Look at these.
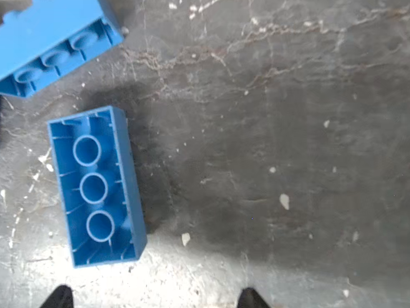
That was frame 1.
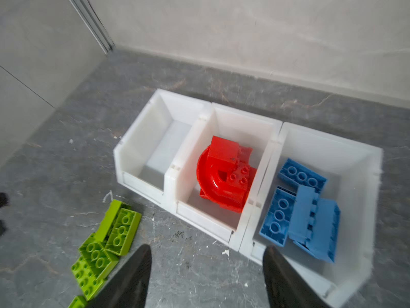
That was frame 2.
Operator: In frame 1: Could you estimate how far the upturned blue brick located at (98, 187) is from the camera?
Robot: 12.3 centimetres.
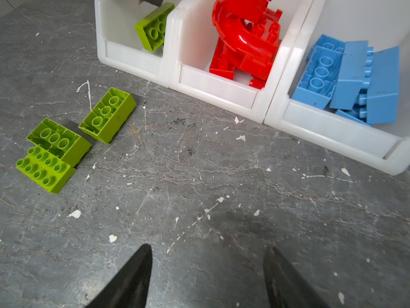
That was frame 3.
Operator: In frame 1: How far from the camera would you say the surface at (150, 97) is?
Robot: 13.8 centimetres.
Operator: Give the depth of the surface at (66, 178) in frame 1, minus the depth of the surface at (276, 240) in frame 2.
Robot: -9.8 centimetres.
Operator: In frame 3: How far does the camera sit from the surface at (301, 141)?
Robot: 19.5 centimetres.
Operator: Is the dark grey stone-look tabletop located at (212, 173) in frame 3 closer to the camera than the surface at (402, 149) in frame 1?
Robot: No.
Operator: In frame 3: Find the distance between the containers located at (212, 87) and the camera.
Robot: 18.9 centimetres.
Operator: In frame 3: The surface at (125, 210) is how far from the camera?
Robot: 18.4 centimetres.
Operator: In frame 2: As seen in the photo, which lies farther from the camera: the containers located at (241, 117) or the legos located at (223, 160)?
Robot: The containers.
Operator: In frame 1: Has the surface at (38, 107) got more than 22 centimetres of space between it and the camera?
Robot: No.
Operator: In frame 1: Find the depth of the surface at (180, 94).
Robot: 13.8 centimetres.
